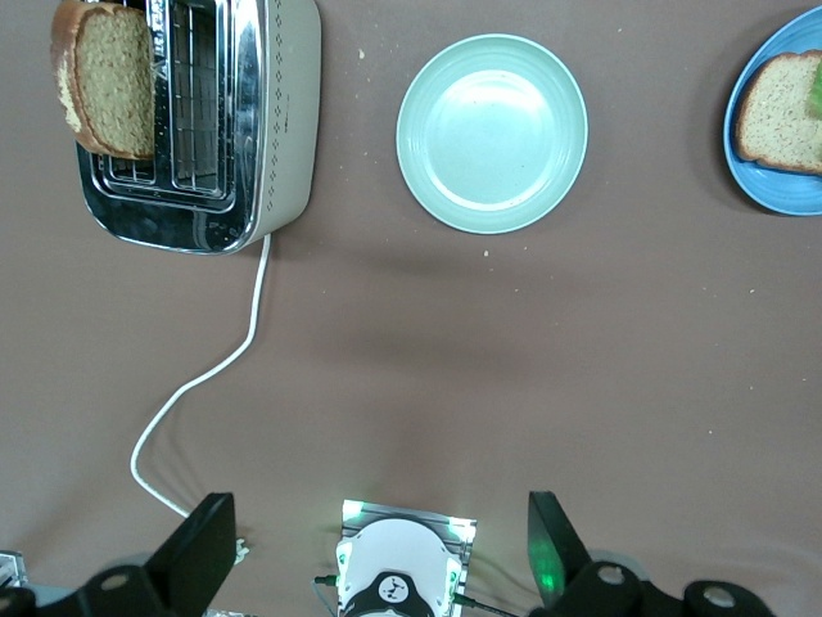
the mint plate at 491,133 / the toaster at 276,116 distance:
23.4 centimetres.
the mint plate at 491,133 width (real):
19.9 centimetres.
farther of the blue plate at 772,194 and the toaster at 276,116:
The blue plate.
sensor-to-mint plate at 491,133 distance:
53.3 centimetres.
